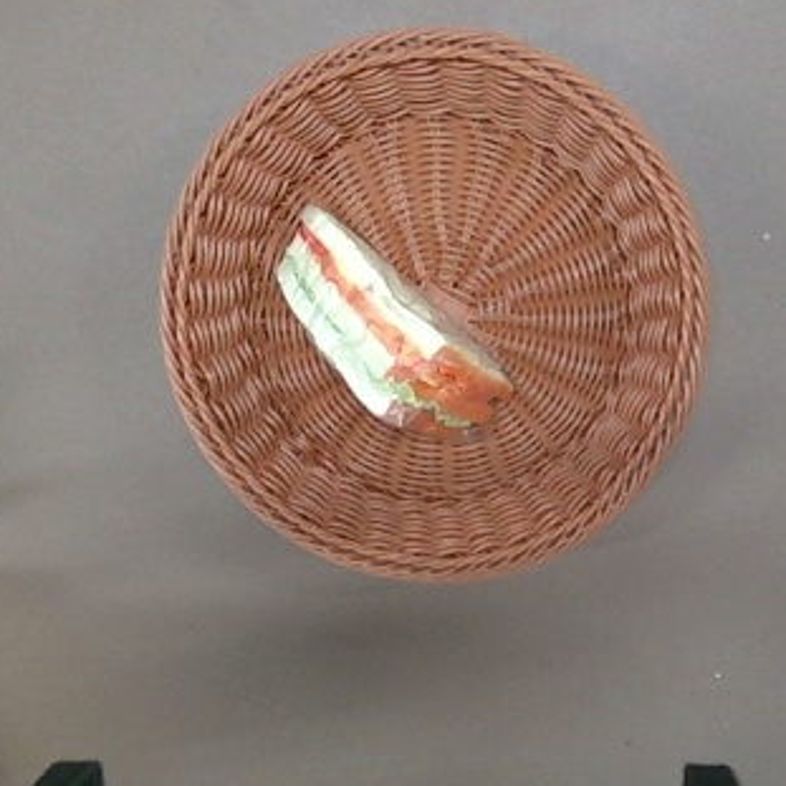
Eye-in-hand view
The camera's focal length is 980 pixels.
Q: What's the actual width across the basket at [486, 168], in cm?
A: 29.0 cm
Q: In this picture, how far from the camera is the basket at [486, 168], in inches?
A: 21.7 in
